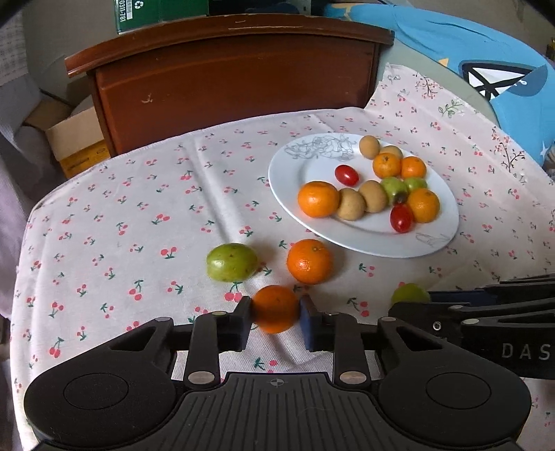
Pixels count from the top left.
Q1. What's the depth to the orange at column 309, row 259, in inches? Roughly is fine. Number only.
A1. 7

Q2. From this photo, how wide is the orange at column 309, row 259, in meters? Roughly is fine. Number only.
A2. 0.03

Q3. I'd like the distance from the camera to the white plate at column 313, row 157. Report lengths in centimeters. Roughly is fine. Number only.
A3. 28

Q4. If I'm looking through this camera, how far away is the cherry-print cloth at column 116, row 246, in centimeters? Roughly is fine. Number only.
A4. 20

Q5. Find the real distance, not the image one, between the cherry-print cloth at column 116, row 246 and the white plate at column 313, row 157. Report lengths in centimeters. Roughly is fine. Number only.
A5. 23

